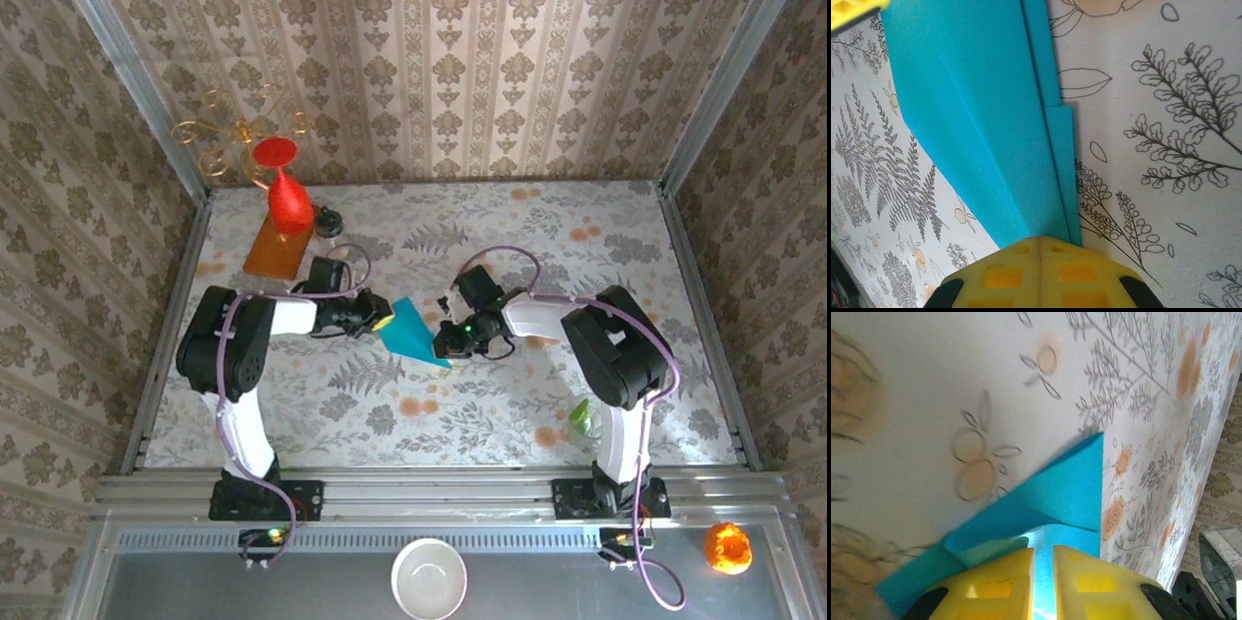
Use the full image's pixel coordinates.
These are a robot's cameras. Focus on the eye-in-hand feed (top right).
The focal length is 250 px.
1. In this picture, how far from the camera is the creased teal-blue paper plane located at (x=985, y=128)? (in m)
Roughly 0.092 m
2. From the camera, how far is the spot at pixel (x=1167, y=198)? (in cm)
Roughly 6.4 cm
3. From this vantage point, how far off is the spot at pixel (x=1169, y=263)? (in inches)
Roughly 2.6 in
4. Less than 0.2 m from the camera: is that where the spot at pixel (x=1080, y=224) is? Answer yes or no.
Yes
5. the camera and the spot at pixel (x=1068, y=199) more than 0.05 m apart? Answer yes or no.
Yes
